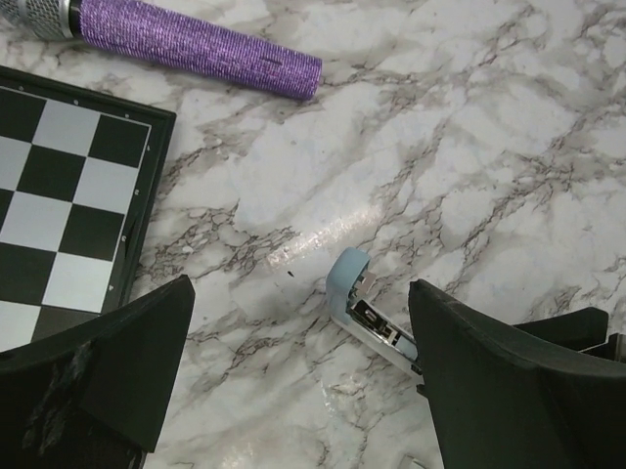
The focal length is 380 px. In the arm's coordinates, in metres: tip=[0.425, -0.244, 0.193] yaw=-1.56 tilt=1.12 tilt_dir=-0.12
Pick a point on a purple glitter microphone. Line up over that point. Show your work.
Purple glitter microphone: at (131, 28)
Where the gripper would land: (249, 308)
Gap right in the picture ≈ -0.102 m
Gap up in the picture ≈ 0.201 m
Picture right, in the arm's axes = (cos(yaw), sin(yaw)) = (cos(-1.56), sin(-1.56)) = (0.011, -1.000)
Picture up, in the arm's axes = (-sin(yaw), cos(yaw)) = (1.000, 0.011)
Move = gap right × picture right + gap up × picture up = -0.102 × (0.011, -1.000) + 0.201 × (1.000, 0.011) = (0.200, 0.104) m
Target = tip + move = (0.425, -0.244) + (0.200, 0.104) = (0.625, -0.140) m
Length of the move = √(0.200² + 0.104²) = 0.225 m
Lined up before the move (within 0.02 m)? 0.225 ≥ 0.02, so no
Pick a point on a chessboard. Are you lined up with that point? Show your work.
Chessboard: at (83, 151)
Where the gripper would land: (249, 308)
Gap right in the picture ≈ -0.128 m
Gap up in the picture ≈ 0.108 m
Picture right, in the arm's axes = (cos(yaw), sin(yaw)) = (cos(-1.56), sin(-1.56)) = (0.011, -1.000)
Picture up, in the arm's axes = (-sin(yaw), cos(yaw)) = (1.000, 0.011)
Move = gap right × picture right + gap up × picture up = -0.128 × (0.011, -1.000) + 0.108 × (1.000, 0.011) = (0.107, 0.129) m
Target = tip + move = (0.425, -0.244) + (0.107, 0.129) = (0.532, -0.115) m
Length of the move = √(0.107² + 0.129²) = 0.168 m
Lined up (within 0.02 m)? 0.168 ≥ 0.02, so no
